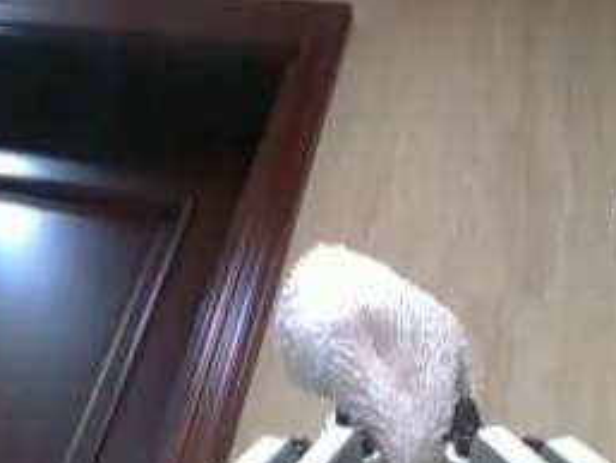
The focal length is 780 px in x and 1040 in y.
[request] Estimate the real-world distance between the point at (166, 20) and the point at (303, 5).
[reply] 19.4 cm
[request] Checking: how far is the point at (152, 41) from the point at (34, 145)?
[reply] 22.8 cm
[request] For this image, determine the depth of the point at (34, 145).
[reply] 118.0 cm
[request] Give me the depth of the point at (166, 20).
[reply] 110.2 cm
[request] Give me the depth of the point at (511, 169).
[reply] 88.8 cm
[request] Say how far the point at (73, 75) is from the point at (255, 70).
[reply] 28.0 cm
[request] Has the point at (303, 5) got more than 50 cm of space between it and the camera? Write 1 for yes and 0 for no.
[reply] 1
